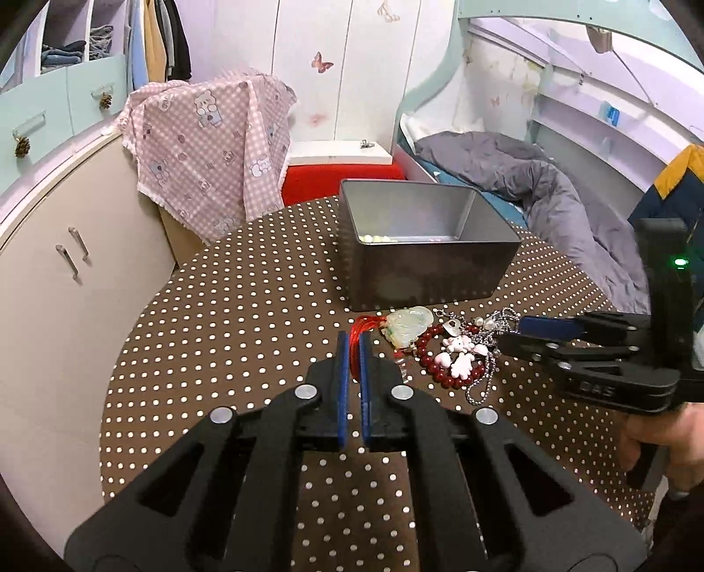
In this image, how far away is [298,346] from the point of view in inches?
7.27

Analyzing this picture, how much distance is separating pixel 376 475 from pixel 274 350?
0.11m

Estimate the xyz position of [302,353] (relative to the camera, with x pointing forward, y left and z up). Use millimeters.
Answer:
(182, 36, -56)

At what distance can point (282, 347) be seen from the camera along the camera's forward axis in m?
0.18

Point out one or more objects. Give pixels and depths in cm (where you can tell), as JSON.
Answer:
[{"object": "pale bead bracelet", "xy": [374, 239]}, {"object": "pink checked cloth", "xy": [207, 145], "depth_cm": 73.2}, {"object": "jade pendant", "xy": [407, 324], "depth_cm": 20.0}, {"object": "grey metal box", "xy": [423, 247], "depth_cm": 17.6}, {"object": "brown dotted table", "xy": [229, 335], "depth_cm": 18.5}, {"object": "red stool", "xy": [335, 180]}]

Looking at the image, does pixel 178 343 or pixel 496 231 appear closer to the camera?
pixel 178 343

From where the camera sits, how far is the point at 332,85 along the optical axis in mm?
1281

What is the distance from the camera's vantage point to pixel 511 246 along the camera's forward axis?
0.19 metres

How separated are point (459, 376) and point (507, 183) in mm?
1154

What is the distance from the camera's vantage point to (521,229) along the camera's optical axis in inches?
13.42

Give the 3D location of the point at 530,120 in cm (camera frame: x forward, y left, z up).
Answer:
(155.9, -139.9, 120.0)

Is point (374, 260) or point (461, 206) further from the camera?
point (461, 206)

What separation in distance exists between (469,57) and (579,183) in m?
1.03

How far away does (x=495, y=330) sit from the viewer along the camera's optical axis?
0.20m

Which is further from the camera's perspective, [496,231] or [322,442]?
[496,231]

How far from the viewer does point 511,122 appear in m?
1.57

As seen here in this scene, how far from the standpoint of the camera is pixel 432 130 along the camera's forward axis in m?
1.43
